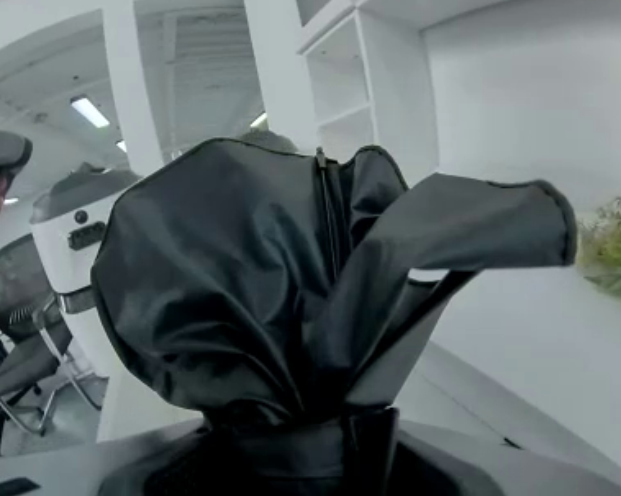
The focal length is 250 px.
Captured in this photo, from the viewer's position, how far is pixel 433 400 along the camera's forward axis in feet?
0.732

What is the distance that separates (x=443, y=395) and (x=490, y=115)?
682 mm

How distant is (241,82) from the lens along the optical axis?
11.124ft

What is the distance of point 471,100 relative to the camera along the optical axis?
1.894 ft

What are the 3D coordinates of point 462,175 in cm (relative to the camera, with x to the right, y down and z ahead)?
(43.8, -22.1, 66.4)

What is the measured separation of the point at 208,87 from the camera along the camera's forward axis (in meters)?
3.311

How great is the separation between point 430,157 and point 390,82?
0.244 metres

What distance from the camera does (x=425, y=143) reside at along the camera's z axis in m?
0.680

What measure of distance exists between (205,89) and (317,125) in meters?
3.595

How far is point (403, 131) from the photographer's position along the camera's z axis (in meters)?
0.632

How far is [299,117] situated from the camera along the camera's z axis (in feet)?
4.439

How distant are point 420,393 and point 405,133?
0.632 metres

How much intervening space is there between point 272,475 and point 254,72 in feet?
13.329

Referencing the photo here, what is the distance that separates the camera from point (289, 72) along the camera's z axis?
1299 mm

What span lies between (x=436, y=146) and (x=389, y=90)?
0.770ft

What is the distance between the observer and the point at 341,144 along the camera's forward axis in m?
0.863

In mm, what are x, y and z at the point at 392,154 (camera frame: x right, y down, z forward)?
(210, -245, 626)

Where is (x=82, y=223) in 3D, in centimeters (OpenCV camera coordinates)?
(-83.6, -12.7, 72.4)
